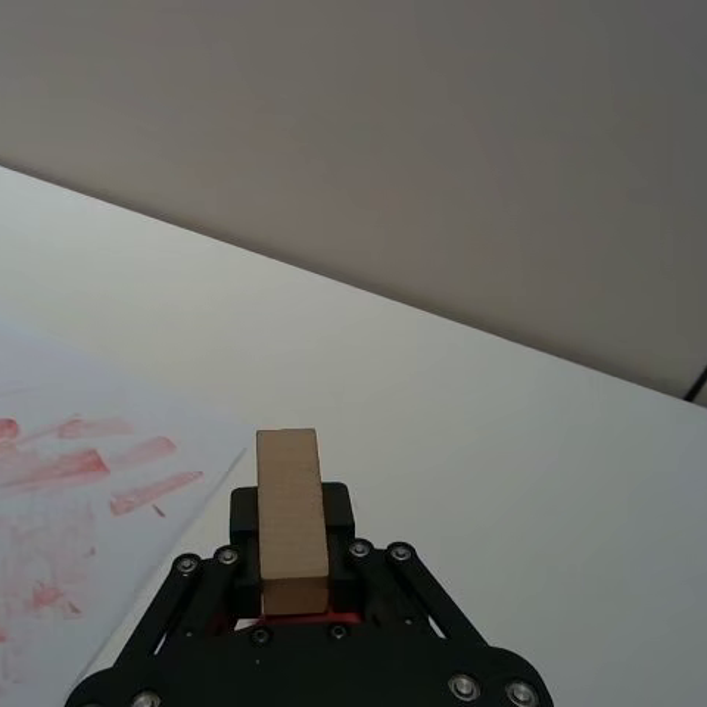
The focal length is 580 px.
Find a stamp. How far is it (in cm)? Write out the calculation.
Location: (290, 519)
Endpoints: (288, 429), (296, 613)
Size in pixels = √((296 − 288)² + (613 − 429)²) = 184 px
Real size ≈ 4.8 cm
Depth = focal length × real size ÷ size in pixels = 580 × 4.8 ÷ 184 = 15.1 cm
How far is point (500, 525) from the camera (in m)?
0.263
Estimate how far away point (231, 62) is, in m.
0.354
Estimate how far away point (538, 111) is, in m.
0.288
